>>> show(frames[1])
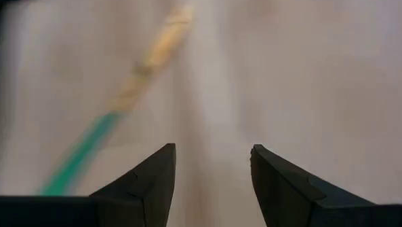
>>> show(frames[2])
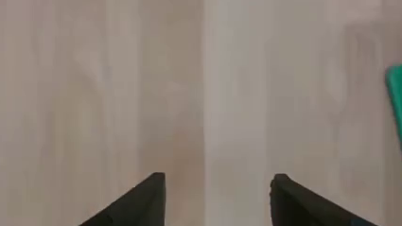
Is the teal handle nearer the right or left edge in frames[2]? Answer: Right
